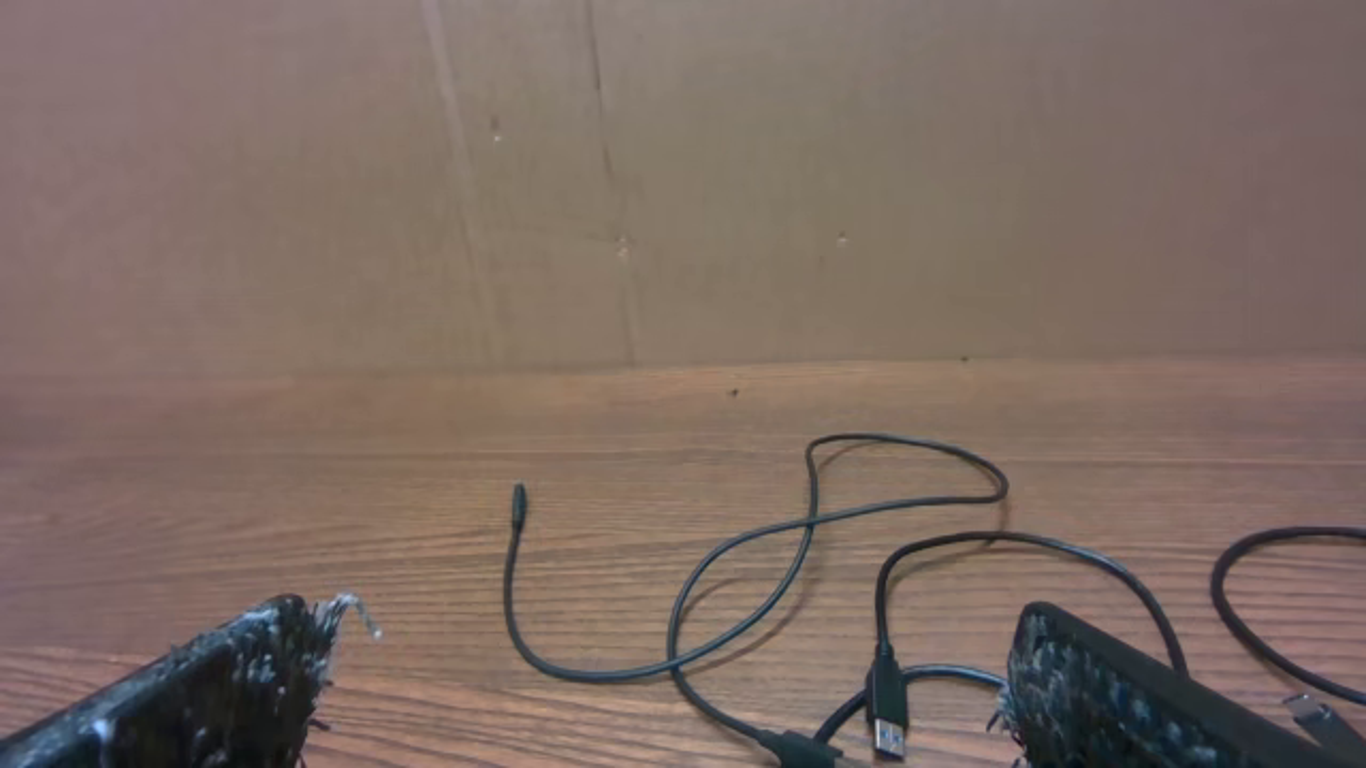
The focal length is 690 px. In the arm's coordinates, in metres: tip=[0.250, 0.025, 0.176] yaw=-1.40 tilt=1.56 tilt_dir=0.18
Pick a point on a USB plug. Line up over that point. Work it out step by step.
USB plug: at (884, 715)
Spot straight below the gripper: below the picture
Gap right in the picture ≈ 0.066 m
Gap up in the picture ≈ 0.126 m
Picture right, in the arm's axes = (cos(yaw), sin(yaw)) = (cos(-1.40), sin(-1.40)) = (0.170, -0.985)
Picture up, in the arm's axes = (-sin(yaw), cos(yaw)) = (0.985, 0.170)
Move = gap right × picture right + gap up × picture up = 0.066 × (0.170, -0.985) + 0.126 × (0.985, 0.170) = (0.135, -0.044) m
Goal = tip + move = (0.250, 0.025) + (0.135, -0.044) = (0.385, -0.019) m
Distance to move = √(0.135² + (-0.044)²) = 0.142 m
Lined up to begin with (within 0.02 m)? 0.142 ≥ 0.02, so no
